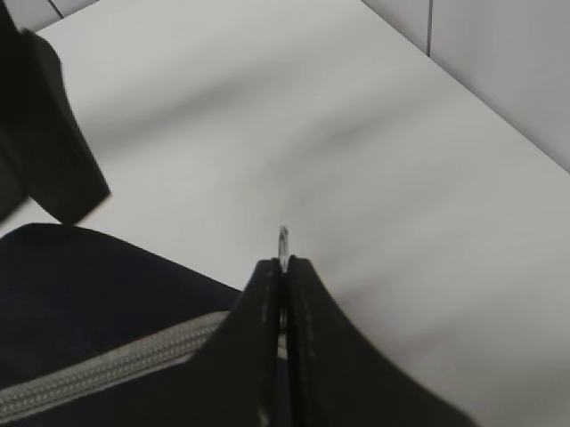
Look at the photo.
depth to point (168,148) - 45.4 centimeters
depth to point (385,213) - 35.1 centimeters
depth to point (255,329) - 8.2 centimeters
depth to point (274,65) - 48.7 centimeters
